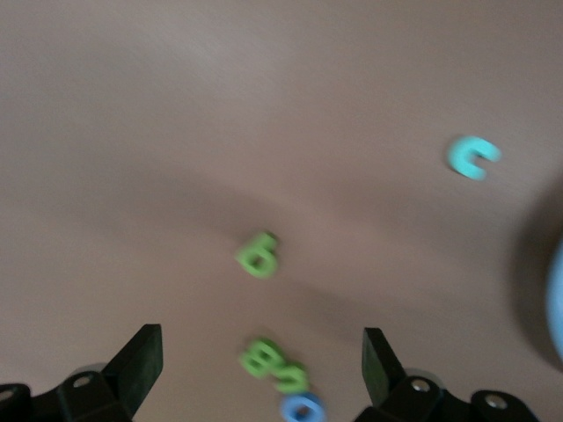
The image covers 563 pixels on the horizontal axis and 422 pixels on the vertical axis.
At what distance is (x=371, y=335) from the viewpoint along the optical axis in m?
0.138

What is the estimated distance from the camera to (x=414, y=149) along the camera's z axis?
8.97 inches

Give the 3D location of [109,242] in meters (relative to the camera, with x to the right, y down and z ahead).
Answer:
(-0.143, 0.022, 0.277)

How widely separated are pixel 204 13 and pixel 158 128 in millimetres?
84

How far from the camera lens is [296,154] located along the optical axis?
23.9cm

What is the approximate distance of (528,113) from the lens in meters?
0.214

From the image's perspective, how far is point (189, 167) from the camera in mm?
252

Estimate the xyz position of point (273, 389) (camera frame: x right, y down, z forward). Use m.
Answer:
(-0.010, 0.149, 0.290)

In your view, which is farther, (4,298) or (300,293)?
(4,298)

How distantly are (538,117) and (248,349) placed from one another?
26.6 cm

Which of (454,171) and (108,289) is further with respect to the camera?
(108,289)

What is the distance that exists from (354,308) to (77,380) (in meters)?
0.198

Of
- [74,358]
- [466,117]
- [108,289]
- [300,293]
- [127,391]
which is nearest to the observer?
[127,391]

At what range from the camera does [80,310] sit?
29.7 centimetres

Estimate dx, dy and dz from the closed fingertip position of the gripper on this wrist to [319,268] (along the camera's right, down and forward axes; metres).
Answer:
(0.037, -0.022, 0.094)

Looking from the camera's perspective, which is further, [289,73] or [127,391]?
[289,73]

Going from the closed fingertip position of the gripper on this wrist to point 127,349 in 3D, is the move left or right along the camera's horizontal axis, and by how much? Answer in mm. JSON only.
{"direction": "left", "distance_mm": 48}

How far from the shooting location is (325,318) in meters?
0.268

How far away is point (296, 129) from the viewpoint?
0.235 m

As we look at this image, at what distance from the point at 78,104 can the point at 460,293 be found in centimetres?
31.4

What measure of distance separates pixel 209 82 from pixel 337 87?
0.287ft

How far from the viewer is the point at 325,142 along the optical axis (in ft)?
0.770

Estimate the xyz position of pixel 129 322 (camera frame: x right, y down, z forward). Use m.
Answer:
(-0.134, 0.093, 0.293)

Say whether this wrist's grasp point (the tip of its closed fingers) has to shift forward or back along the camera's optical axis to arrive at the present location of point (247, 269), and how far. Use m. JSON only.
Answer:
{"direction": "forward", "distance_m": 0.096}

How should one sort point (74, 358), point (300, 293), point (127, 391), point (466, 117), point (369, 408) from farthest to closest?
point (74, 358)
point (300, 293)
point (466, 117)
point (127, 391)
point (369, 408)

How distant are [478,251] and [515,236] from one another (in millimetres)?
25

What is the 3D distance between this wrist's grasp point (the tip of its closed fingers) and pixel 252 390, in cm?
15.9
